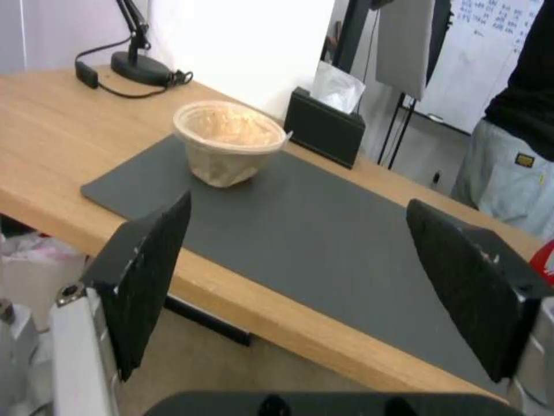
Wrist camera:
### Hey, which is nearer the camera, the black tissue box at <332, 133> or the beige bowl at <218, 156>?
The beige bowl.

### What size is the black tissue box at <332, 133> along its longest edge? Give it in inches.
7.6 inches.

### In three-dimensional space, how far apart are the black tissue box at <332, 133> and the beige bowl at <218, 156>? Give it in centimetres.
40.5 centimetres.

